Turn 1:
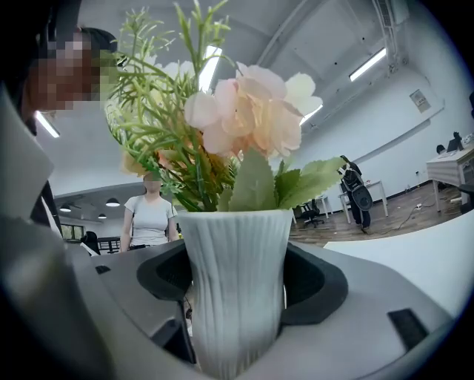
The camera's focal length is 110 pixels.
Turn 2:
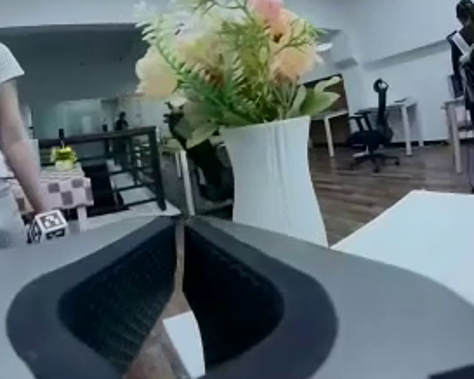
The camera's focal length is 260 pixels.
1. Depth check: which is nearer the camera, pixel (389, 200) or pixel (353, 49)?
pixel (389, 200)
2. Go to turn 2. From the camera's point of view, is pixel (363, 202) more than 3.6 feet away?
yes
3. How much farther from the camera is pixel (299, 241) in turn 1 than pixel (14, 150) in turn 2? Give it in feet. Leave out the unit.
6.0
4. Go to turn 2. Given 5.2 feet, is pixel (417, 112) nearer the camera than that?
no
